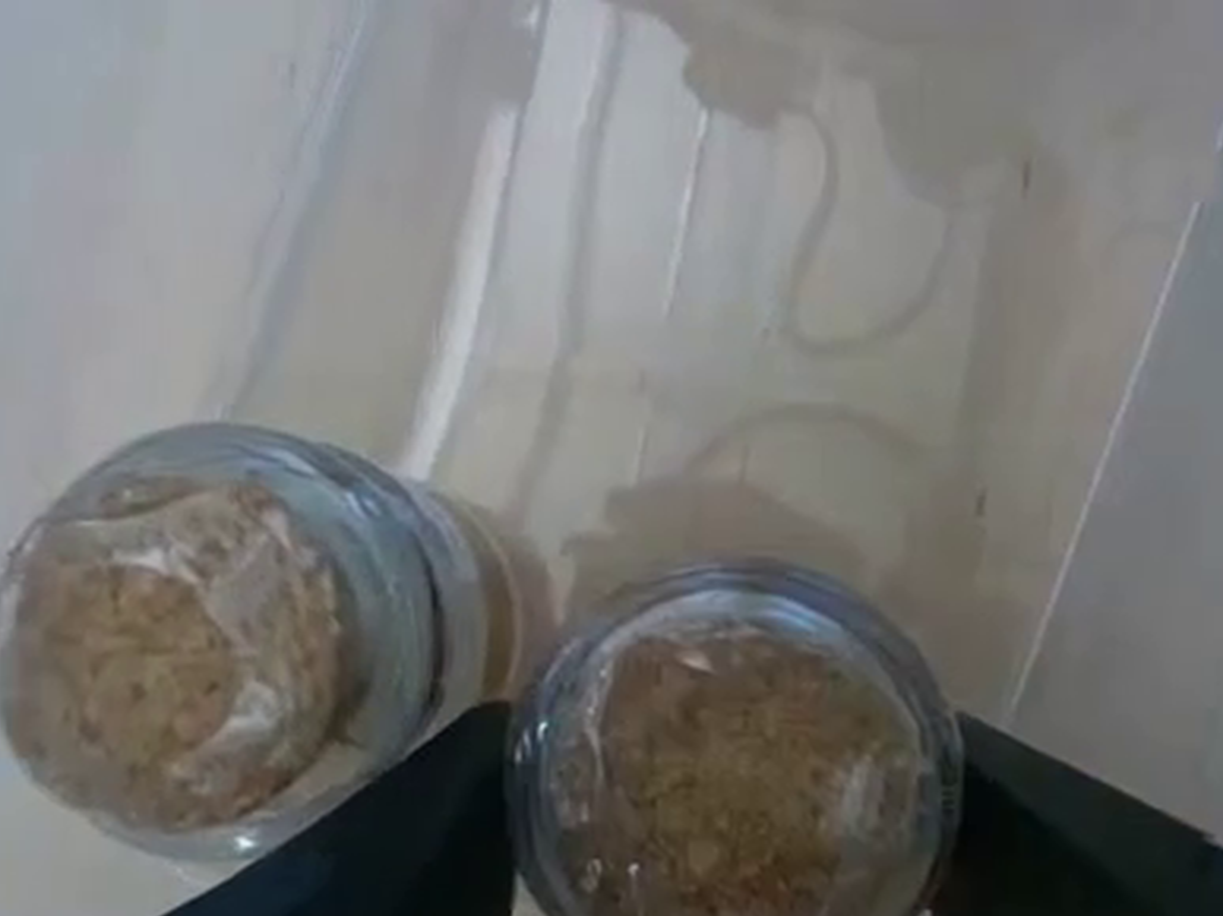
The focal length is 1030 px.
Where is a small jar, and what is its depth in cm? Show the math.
Position in the image: (731, 737)
Edge pixels: (510, 781), (959, 781)
Size in the image = 959 - 510 = 449 px
Physical size ≈ 3.8 cm
Distance from the camera = focal length * physical size / size in the image = 1030 * 3.8 / 449 = 8.7 cm
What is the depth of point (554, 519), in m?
0.141
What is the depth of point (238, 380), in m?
0.144
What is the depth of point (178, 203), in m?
0.145
